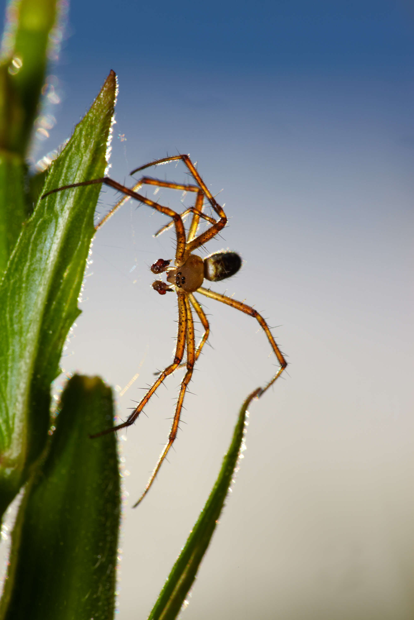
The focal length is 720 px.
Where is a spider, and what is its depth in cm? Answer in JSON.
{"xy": [184, 284], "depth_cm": 4.6}
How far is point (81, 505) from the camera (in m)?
0.024
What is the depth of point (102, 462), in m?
0.024
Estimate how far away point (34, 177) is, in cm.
2.5
